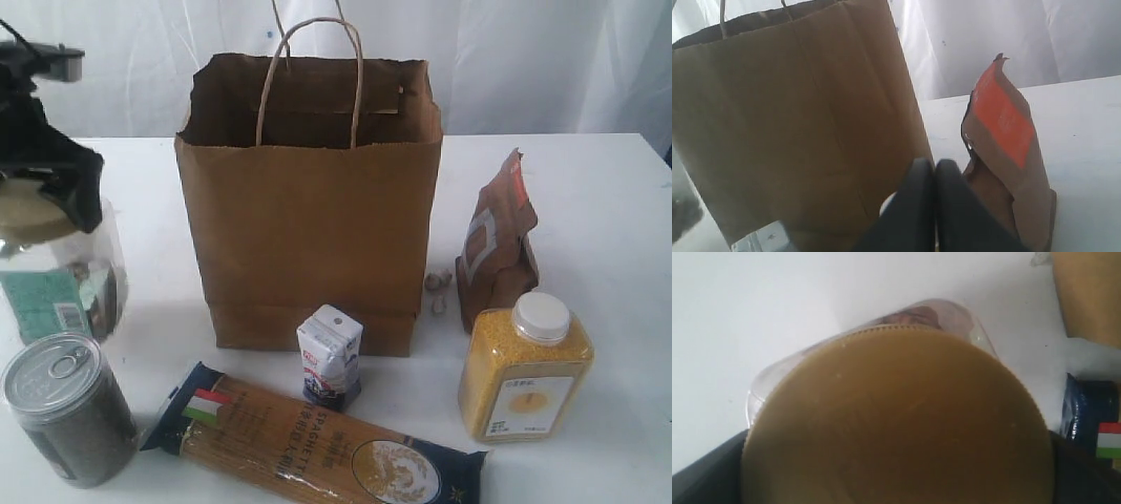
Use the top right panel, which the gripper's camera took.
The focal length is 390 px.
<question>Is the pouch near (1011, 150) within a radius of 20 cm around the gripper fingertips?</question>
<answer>No.</answer>
